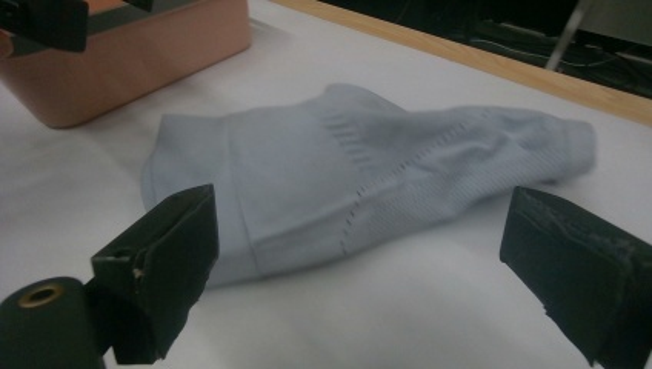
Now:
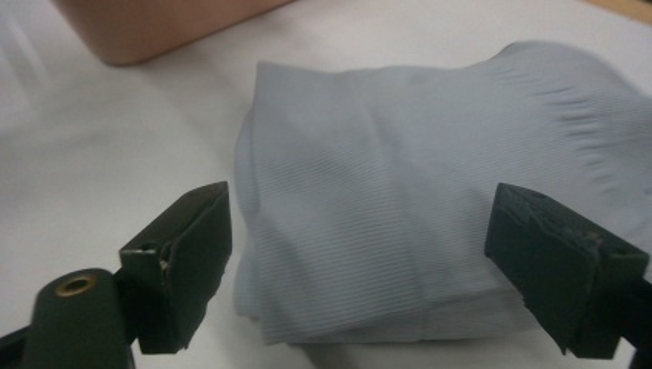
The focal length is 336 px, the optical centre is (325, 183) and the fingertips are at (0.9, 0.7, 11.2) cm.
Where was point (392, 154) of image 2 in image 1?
[238, 170]
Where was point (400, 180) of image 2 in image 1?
[242, 189]
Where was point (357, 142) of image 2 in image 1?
[217, 165]
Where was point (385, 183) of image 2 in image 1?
[232, 193]
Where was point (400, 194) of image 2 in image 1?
[241, 194]
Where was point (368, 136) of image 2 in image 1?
[223, 160]
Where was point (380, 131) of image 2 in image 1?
[232, 155]
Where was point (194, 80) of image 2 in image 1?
[124, 133]
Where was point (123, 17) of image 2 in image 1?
[65, 92]
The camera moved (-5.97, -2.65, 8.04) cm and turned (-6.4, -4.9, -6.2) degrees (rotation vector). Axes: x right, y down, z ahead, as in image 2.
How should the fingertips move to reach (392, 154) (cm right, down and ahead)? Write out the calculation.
Match in image 1: (238, 170)
Lens distortion: small
Corrected for the turn = (238, 170) rotated by (6.4, 4.9, 6.2) degrees = (271, 125)
Disparity in x = 271 − 392 = -121 px
Pixels from centre = 271 − 325 = -54 px
Depth = (focal length × move right − pixels from centre × move ahead) ÷ disparity = (336 × (-5.97) − (-54) × 8.04) ÷ (-121) = (-2005.92 − (-434.16)) ÷ (-121) = -1571.76 ÷ (-121) = 13.0 cm
Right of the camera = (x − centre x) × depth ÷ focal length = (392 − 325) × 13.0 ÷ 336 = 2.6 cm
Down from the camera = (y − centre y) × depth ÷ focal length = (154 − 183) × 13.0 ÷ 336 = -1.1 cm
Offset = (right, down, depth) − fingertips = (2.6, -1.1, 13.0) − (0.9, 0.7, 11.2) = (1.7, -1.8, 1.8) cm
Between the fingers? no
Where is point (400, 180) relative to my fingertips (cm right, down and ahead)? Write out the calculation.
Match in image 1: (242, 189)
Lens distortion: small
Corrected for the turn = (242, 189) rotated by (6.4, 4.9, 6.2) degrees = (273, 144)
Disparity in x = 273 − 400 = -127 px
Pixels from centre = 273 − 325 = -52 px
Depth = (focal length × move right − pixels from centre × move ahead) ÷ disparity = (336 × (-5.97) − (-52) × 8.04) ÷ (-127) = (-2005.92 − (-418.08)) ÷ (-127) = -1587.84 ÷ (-127) = 12.5 cm
Right of the camera = (x − centre x) × depth ÷ focal length = (400 − 325) × 12.5 ÷ 336 = 2.8 cm
Down from the camera = (y − centre y) × depth ÷ focal length = (180 − 183) × 12.5 ÷ 336 = -0.1 cm
Offset = (right, down, depth) − fingertips = (2.8, -0.1, 12.5) − (0.9, 0.7, 11.2) = (1.9, -0.8, 1.3) cm
Between the fingers? maybe
